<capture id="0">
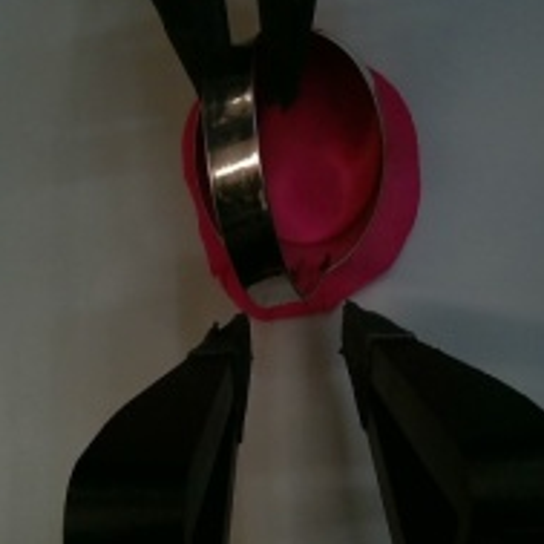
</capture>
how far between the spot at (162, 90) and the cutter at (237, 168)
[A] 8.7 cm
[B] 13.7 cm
[A] 8.7 cm

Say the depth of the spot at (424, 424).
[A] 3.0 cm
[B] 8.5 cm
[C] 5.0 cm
[B] 8.5 cm

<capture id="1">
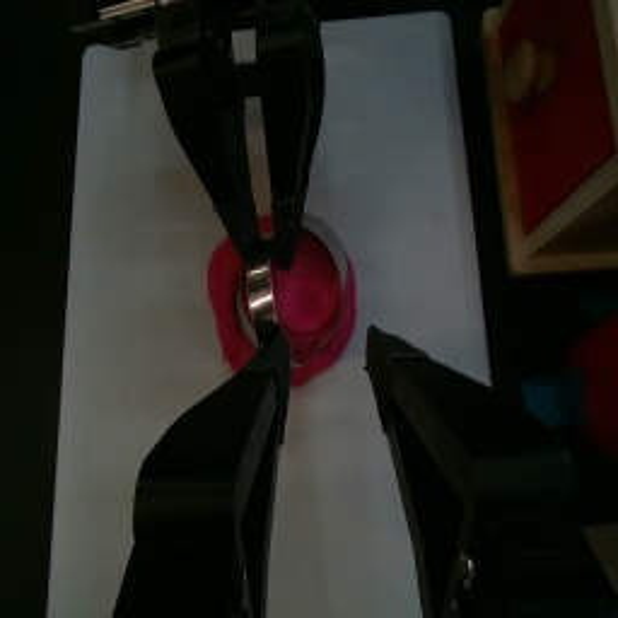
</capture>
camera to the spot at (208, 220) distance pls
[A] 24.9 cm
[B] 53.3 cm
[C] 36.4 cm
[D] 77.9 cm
[A] 24.9 cm

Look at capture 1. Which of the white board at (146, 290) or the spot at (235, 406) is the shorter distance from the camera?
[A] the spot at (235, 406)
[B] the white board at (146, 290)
[A] the spot at (235, 406)

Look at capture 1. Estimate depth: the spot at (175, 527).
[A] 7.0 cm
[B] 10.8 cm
[A] 7.0 cm

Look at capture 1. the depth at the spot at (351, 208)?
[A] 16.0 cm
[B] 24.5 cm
[B] 24.5 cm

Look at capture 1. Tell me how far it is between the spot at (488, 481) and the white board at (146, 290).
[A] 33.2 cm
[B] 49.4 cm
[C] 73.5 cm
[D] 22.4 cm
[D] 22.4 cm

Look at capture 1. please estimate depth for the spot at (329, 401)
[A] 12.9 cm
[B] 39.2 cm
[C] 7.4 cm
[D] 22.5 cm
[D] 22.5 cm

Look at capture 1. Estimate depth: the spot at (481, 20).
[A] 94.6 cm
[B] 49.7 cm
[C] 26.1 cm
[C] 26.1 cm

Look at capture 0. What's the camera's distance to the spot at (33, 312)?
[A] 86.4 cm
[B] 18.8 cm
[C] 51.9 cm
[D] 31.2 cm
[B] 18.8 cm

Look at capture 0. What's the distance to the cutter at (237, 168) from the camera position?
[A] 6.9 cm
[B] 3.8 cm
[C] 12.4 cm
[C] 12.4 cm

